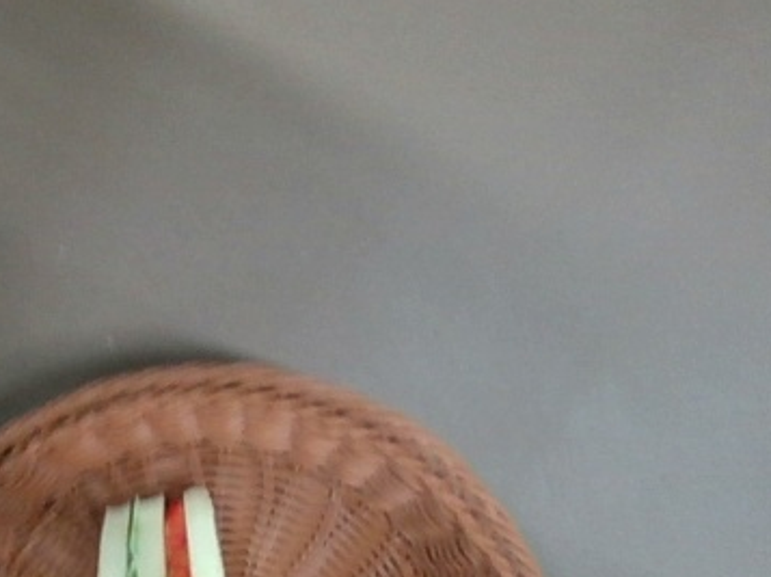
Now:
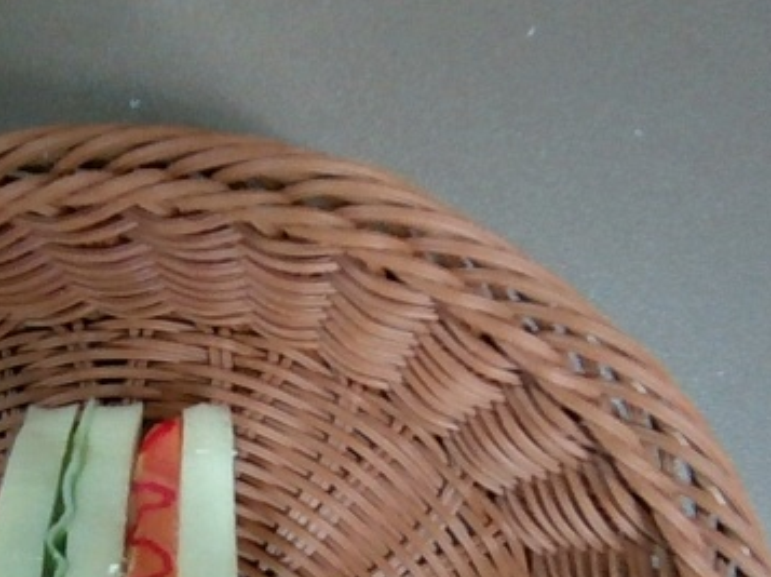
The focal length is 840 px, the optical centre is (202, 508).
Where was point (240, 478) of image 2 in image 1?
[223, 519]
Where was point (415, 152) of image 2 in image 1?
[262, 326]
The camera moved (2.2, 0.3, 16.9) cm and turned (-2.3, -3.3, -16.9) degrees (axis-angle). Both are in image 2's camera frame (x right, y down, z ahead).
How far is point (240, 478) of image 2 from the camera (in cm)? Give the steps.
In image 1: (223, 519)
Lens distortion: small
Corrected for the turn = (223, 519) rotated by (2.3, 3.3, 16.9) degrees = (272, 498)
Shift in x = 272 - 240 = 32 px
Pixels from centre = 272 - 202 = 70 px
Depth = (focal length * move right - pixels from centre * move ahead) / shift = (840 * 2.2 - 70 * 16.9) / 32 = (1848 - 1183) / 32 = 665 / 32 = 20.8 cm
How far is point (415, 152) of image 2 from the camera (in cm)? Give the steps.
In image 1: (262, 326)
Lens distortion: small
Corrected for the turn = (262, 326) rotated by (2.3, 3.3, 16.9) degrees = (367, 322)
Shift in y = 322 - 152 = 170 px
Pixels from centre = 322 - 508 = -186 px
Depth = (focal length * move down - pixels from centre * move ahead) / shift = (840 * 0.3 - (-186) * 16.9) / 170 = (252 - (-3143.4)) / 170 = 3395.4 / 170 = 20.0 cm
